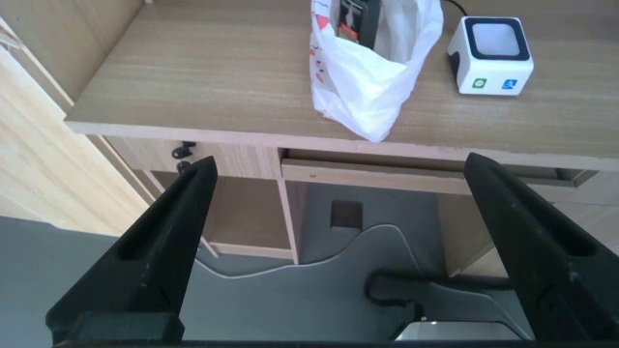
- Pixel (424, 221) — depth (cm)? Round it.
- 113 cm
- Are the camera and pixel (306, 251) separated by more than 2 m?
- No
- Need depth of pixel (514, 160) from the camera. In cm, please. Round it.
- 44 cm
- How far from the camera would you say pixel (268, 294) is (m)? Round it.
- 1.00 m
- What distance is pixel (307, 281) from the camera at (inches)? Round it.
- 40 in
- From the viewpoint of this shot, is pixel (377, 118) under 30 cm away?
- No
